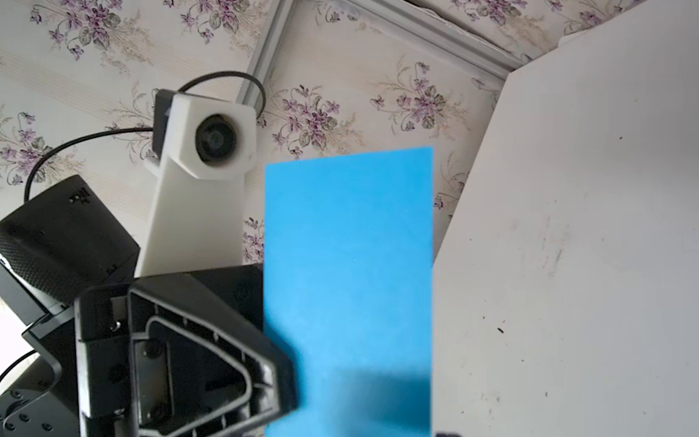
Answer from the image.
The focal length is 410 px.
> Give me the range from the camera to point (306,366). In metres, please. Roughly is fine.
0.12 m
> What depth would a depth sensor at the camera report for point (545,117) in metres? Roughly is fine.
0.52 m
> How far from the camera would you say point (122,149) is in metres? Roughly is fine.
0.67 m
